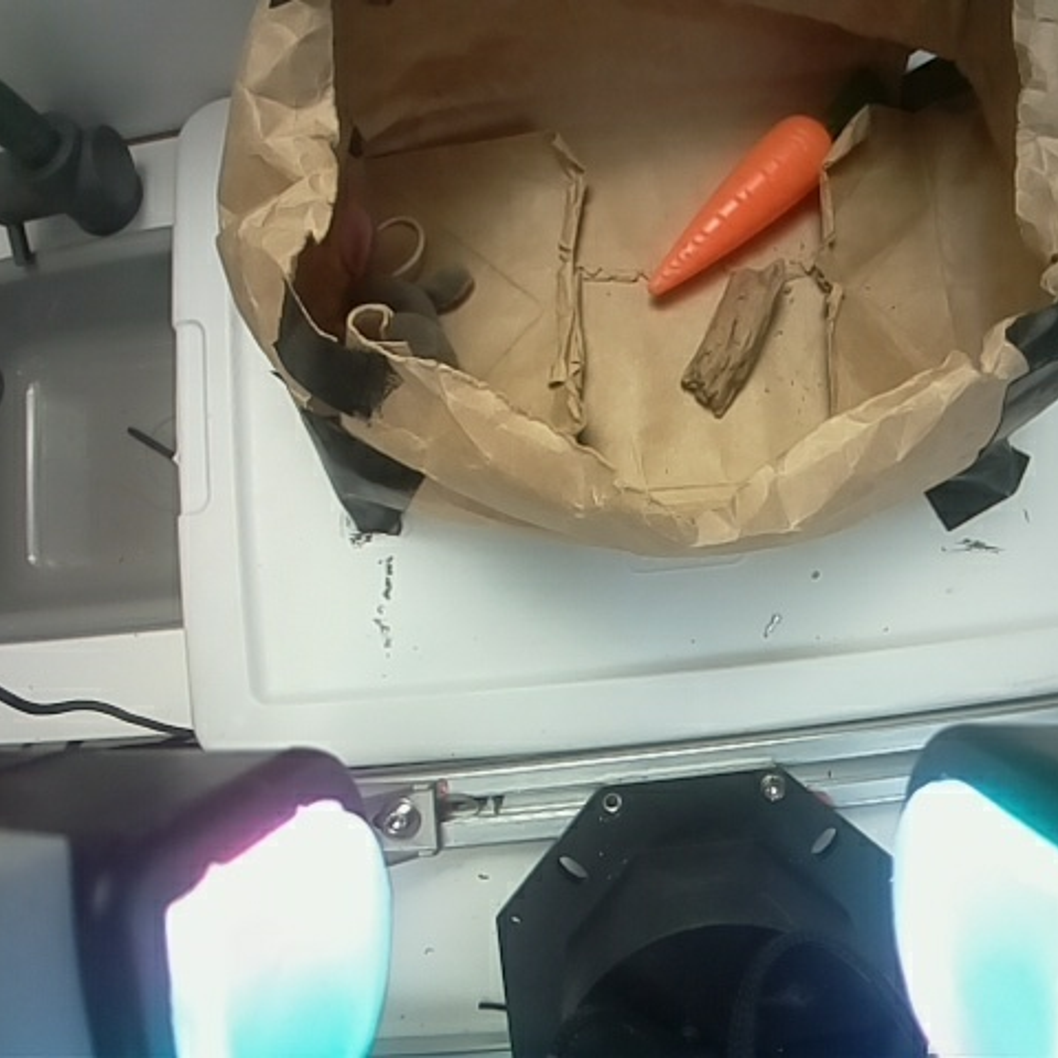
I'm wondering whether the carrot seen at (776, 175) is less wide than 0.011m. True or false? False.
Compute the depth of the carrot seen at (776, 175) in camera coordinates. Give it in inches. 11.1in.
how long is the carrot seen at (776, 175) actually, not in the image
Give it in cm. 9.3cm.
